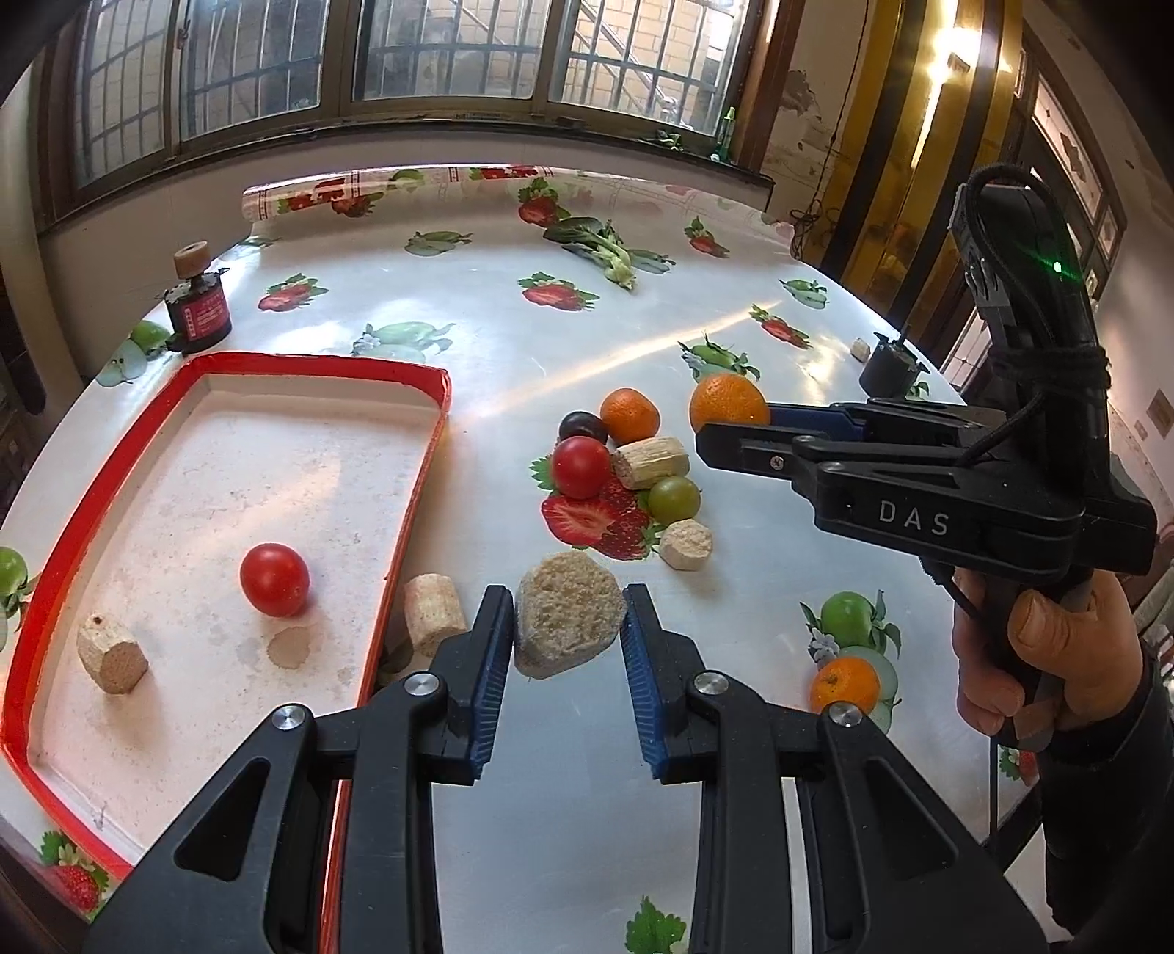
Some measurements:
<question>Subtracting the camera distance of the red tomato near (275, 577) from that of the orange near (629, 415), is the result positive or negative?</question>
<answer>Positive</answer>
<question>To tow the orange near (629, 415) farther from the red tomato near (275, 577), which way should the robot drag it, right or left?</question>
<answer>Right</answer>
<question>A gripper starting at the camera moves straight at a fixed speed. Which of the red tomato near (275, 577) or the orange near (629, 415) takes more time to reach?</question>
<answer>The orange</answer>
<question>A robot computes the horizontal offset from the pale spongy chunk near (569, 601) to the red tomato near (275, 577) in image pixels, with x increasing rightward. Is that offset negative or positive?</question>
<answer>Negative</answer>
